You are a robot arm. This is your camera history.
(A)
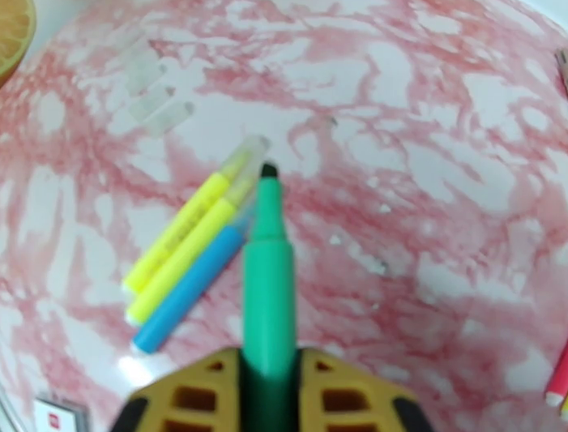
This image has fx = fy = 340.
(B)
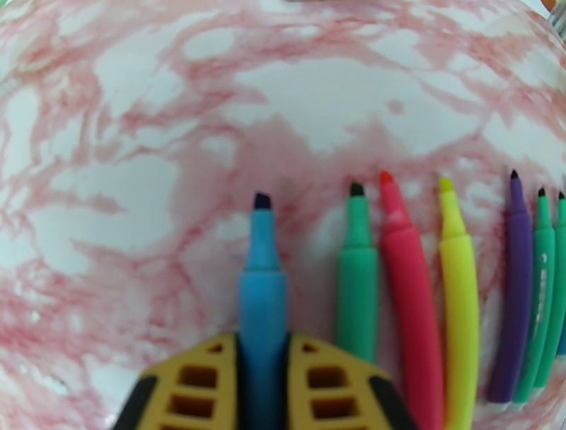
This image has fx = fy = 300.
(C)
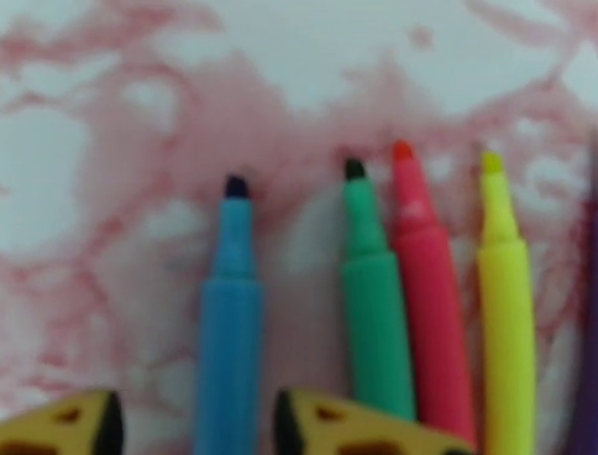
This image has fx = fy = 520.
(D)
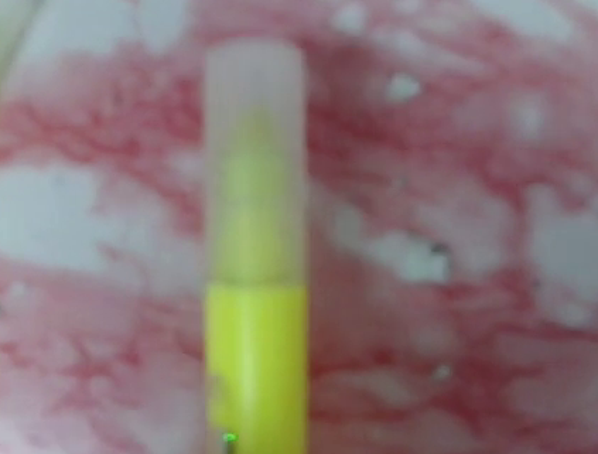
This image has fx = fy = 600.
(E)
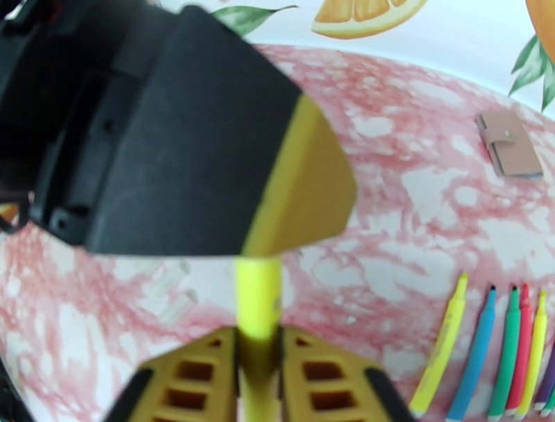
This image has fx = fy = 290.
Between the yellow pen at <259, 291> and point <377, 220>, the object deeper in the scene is point <377, 220>.
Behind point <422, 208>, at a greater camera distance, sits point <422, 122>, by 0.059 m.
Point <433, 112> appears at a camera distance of 0.305 m.
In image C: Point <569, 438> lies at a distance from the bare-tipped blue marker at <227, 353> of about 0.114 m.
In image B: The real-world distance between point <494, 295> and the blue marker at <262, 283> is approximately 0.112 m.
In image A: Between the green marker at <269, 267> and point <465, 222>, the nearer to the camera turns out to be the green marker at <269, 267>.
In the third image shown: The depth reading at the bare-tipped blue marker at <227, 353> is 0.117 m.
